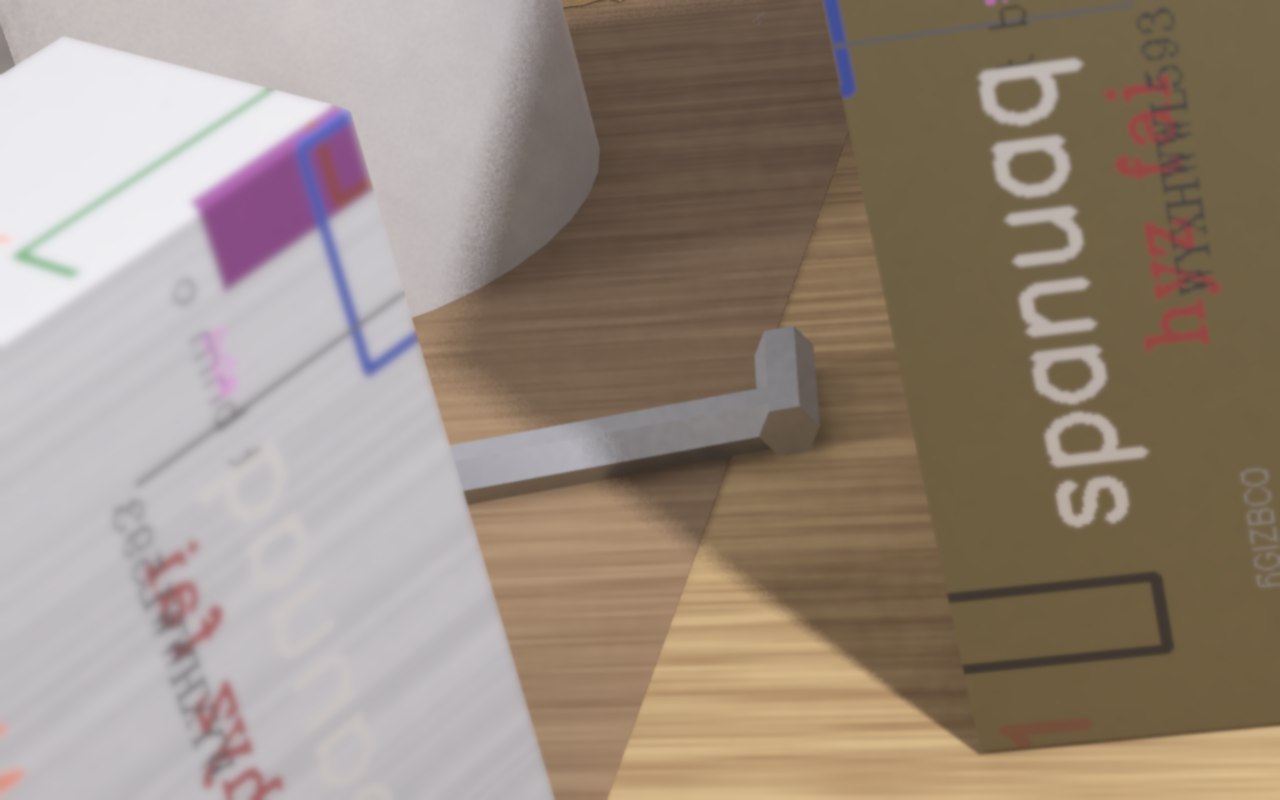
estimated depth of the hex key at (x=656, y=432) (centimetres) = 50.2
pixel (x=927, y=9) z distance from camera (centimetres) = 37.9
pixel (x=394, y=195)/pixel (x=293, y=777) closer to camera = pixel (x=293, y=777)
sensor-to-pixel (x=1014, y=315) distance (centimetres) = 39.9
nearer to lens (pixel (x=279, y=707) / pixel (x=522, y=343)) = pixel (x=279, y=707)
